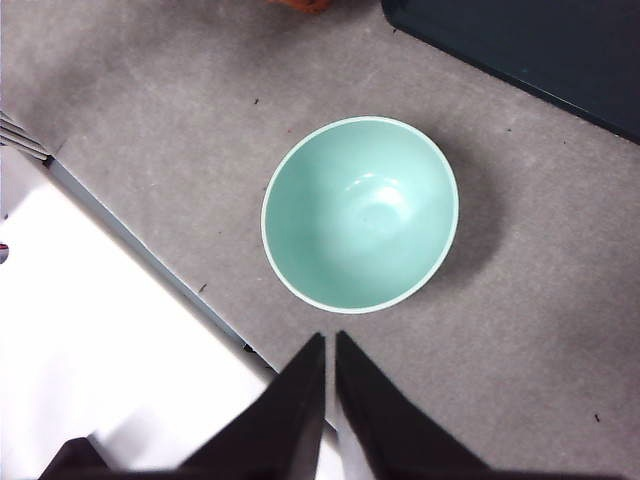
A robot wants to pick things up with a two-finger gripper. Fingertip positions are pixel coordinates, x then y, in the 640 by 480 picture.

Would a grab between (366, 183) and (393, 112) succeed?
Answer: Yes

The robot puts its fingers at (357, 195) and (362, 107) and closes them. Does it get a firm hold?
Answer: Yes

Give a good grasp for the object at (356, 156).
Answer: [[290, 300], [337, 251]]

